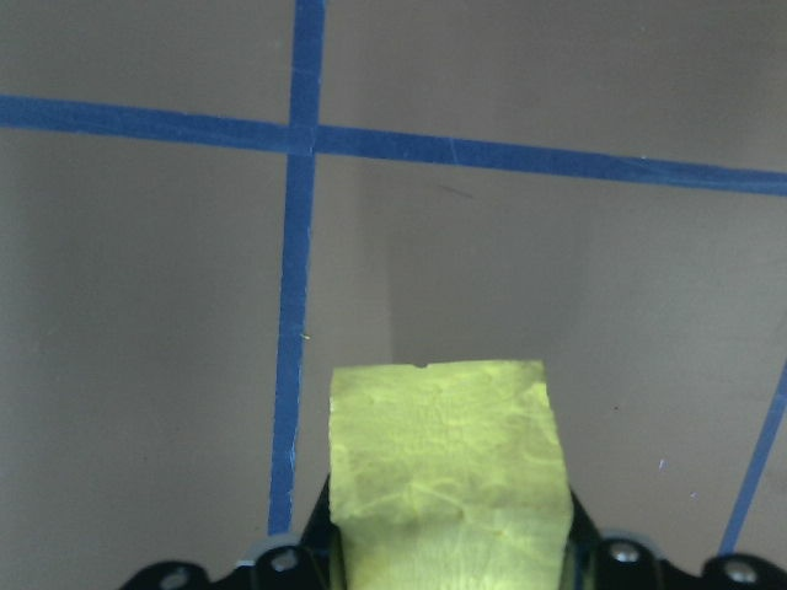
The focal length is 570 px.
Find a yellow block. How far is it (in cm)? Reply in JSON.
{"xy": [451, 497], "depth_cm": 12.3}
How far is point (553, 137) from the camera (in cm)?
21.6
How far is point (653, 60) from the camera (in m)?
0.214
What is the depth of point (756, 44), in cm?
22.0
